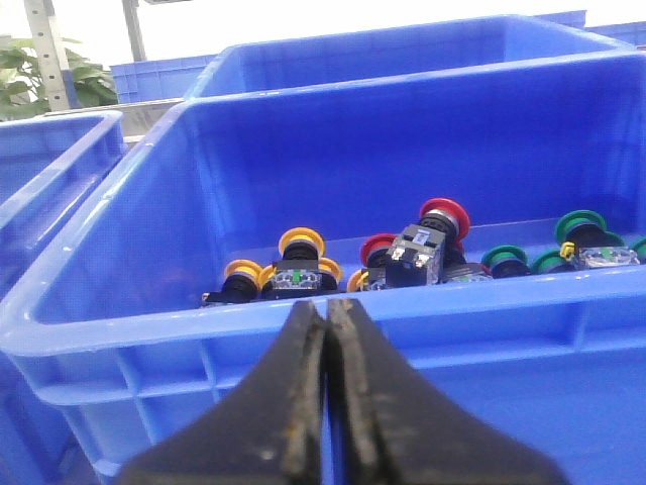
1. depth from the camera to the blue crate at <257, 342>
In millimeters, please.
178 millimeters
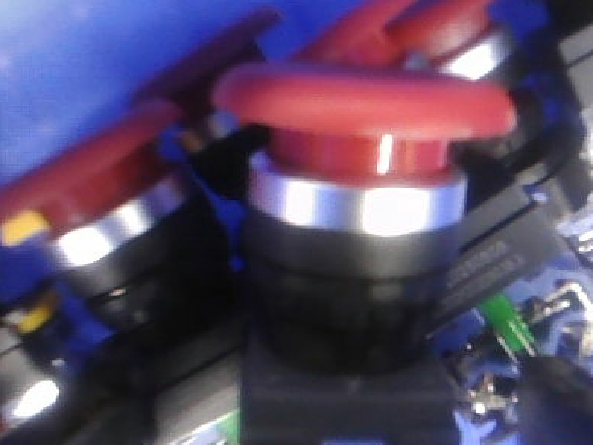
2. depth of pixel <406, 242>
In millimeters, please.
89 millimeters
